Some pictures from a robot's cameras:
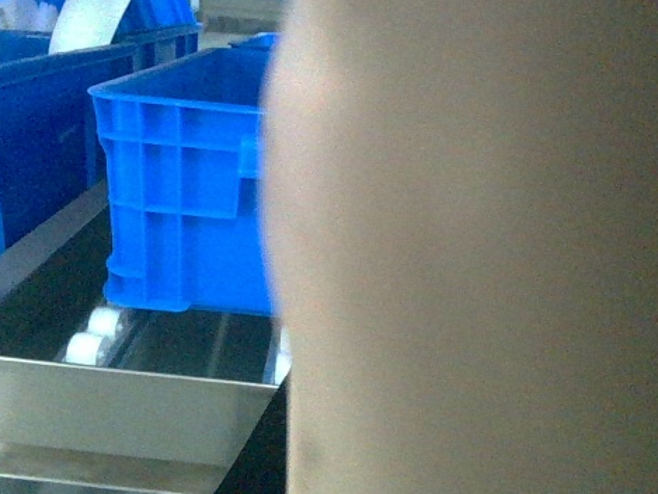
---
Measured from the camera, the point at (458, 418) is 66 mm away.
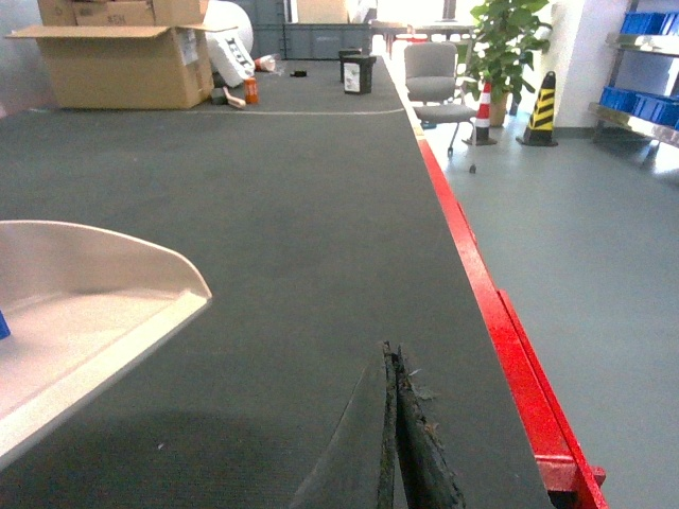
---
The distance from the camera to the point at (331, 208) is 726 mm.
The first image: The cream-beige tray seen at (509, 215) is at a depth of 60 mm.
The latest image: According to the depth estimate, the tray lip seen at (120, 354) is 244 mm from the camera.
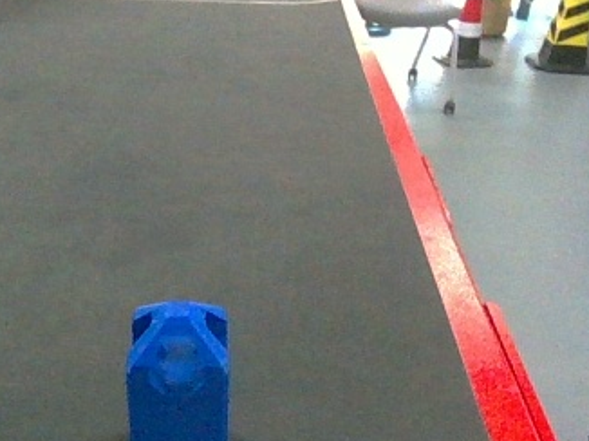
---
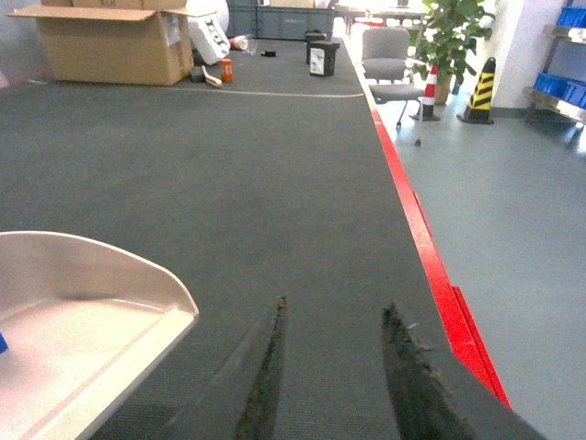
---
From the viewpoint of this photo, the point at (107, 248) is 284 mm away.
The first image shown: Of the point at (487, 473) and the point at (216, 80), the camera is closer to the point at (487, 473).
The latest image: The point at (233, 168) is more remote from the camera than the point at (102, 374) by 556 mm.
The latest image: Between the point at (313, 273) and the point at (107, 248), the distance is 273 mm.
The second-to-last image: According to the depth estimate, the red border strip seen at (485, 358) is 462 mm from the camera.
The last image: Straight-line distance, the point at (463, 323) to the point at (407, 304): 64 mm.
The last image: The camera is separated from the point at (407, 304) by 445 mm.
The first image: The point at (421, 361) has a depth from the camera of 68 mm.
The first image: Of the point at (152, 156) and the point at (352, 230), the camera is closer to the point at (352, 230).
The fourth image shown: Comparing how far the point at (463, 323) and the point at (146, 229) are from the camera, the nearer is the point at (463, 323).
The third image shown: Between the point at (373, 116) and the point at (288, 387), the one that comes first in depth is the point at (288, 387).
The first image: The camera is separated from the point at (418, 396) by 69 mm.
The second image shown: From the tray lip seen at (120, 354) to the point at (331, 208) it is 514 mm.
